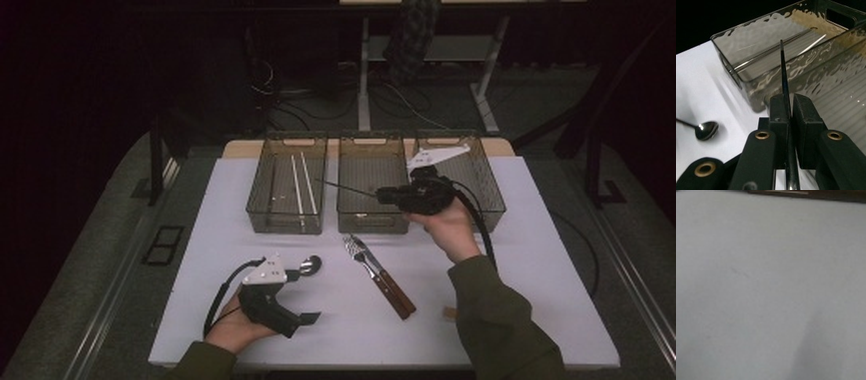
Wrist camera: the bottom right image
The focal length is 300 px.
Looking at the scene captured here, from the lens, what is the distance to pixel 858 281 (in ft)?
0.582

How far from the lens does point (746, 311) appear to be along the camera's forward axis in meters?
0.145

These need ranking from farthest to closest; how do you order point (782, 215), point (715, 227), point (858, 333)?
point (782, 215) > point (715, 227) > point (858, 333)

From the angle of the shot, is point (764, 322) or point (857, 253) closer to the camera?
point (764, 322)

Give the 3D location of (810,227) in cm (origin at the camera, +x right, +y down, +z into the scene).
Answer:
(2.4, -3.7, 19.7)

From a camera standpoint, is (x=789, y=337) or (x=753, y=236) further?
(x=753, y=236)

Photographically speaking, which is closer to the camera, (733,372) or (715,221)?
(733,372)

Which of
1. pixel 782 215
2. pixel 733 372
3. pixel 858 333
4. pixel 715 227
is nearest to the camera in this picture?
pixel 733 372

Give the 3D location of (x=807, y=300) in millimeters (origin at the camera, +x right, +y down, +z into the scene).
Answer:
(18, 8, 159)

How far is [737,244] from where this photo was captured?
0.172 meters

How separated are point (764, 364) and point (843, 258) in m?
0.088

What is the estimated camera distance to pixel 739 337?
13.6cm

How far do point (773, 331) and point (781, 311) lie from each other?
0.013 meters

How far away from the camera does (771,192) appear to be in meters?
0.206

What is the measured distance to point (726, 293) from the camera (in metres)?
0.149

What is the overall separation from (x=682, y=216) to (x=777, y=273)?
67 mm

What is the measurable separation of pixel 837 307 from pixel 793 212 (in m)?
0.076

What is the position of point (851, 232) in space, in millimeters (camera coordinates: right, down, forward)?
(52, -35, 205)

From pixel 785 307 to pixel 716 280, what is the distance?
1.49 inches

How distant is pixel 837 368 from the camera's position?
0.458 feet

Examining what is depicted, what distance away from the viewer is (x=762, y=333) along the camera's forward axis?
14.0cm

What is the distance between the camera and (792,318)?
15.0 centimetres

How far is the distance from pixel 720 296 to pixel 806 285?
0.048m
